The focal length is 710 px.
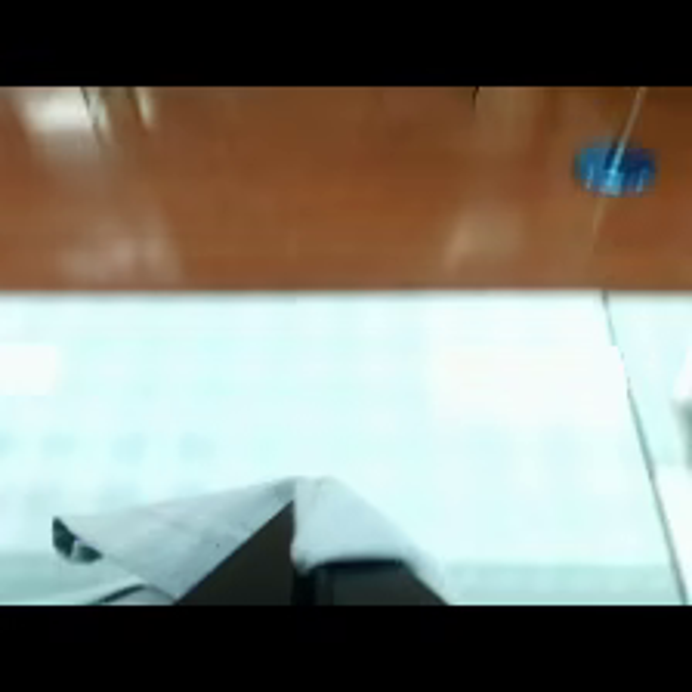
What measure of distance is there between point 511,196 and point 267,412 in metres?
0.420

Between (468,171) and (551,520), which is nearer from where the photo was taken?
(551,520)

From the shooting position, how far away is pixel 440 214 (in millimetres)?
840

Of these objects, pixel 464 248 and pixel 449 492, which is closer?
pixel 449 492

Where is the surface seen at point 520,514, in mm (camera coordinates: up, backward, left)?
(-110, -602, -187)

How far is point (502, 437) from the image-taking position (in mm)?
647

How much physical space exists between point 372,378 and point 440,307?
0.393 feet

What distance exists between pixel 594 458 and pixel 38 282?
606 mm

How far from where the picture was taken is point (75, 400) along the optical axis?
69.5cm

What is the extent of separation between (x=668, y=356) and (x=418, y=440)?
0.269 meters

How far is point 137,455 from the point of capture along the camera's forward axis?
654 millimetres

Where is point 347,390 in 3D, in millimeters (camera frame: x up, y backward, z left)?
(-5, -685, -46)

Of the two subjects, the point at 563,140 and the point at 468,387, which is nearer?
the point at 468,387

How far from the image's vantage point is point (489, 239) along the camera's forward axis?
0.809 metres

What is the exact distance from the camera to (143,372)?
2.332 feet

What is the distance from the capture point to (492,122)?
0.938m

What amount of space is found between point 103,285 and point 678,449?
60.0 cm

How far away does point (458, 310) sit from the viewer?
0.742 meters

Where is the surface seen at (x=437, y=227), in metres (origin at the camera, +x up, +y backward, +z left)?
(0.185, -0.827, -0.160)

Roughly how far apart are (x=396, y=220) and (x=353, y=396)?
0.266 m

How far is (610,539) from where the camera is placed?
0.587 m
